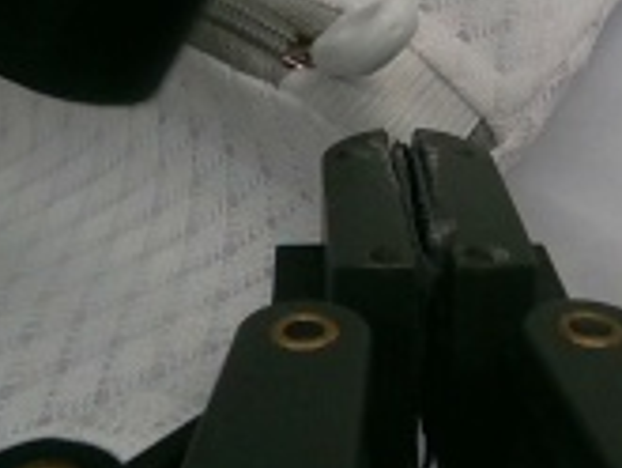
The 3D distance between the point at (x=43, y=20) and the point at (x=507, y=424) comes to 5.5 cm.
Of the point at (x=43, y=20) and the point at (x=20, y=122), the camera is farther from the point at (x=20, y=122).
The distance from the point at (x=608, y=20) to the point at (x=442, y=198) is 7.7 cm.
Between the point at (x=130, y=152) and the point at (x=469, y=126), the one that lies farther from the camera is the point at (x=130, y=152).
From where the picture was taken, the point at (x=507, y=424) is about 7.7 cm away.
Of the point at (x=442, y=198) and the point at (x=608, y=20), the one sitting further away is the point at (x=608, y=20).
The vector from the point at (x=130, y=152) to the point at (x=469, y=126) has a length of 6.0 cm.
